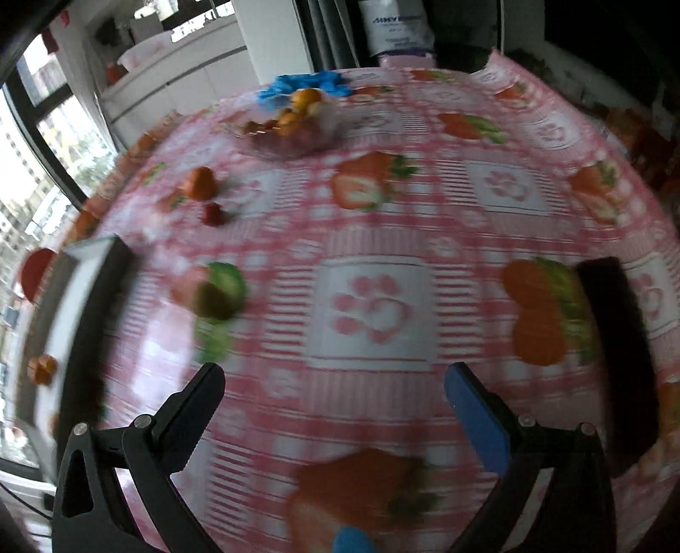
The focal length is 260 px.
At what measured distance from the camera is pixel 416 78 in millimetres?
359

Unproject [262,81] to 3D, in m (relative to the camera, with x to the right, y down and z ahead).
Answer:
(-0.351, -1.032, 0.949)

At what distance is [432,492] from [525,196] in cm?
24.2

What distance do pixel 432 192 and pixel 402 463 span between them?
0.645 feet

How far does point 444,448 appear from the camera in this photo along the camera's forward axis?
0.109m

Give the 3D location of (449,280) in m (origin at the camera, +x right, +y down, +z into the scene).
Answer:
(0.074, -0.007, 0.156)

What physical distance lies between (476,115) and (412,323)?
32.4cm

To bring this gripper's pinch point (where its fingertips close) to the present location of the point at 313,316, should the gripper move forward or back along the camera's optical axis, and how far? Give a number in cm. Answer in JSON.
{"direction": "forward", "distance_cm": 3.1}

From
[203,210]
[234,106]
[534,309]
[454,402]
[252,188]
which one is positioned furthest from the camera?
[234,106]

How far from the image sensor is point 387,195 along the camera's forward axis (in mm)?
201

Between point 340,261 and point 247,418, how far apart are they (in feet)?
0.387

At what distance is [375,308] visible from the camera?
15.5 centimetres

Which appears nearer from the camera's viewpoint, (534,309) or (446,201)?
(534,309)

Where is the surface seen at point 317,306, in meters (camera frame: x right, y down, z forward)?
(-0.010, 0.009, 0.163)

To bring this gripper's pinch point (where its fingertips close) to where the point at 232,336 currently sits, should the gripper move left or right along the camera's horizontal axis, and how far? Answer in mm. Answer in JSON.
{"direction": "left", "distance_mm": 68}

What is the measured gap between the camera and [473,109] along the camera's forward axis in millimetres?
272

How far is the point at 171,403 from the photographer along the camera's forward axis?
0.236 feet

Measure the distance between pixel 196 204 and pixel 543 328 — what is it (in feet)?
1.108

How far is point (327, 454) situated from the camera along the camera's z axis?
119 millimetres

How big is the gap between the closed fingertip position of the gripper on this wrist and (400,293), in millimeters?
60

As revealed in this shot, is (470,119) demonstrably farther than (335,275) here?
Yes

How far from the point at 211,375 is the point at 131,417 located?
139 millimetres

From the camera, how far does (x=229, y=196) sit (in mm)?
245

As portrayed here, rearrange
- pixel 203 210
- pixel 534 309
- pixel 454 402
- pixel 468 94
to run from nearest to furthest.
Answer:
pixel 454 402, pixel 534 309, pixel 203 210, pixel 468 94

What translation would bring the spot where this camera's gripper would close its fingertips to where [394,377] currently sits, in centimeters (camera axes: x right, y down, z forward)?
(3.2, 1.0, 0.4)

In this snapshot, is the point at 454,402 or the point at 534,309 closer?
the point at 454,402

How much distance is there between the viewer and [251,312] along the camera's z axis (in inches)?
6.72
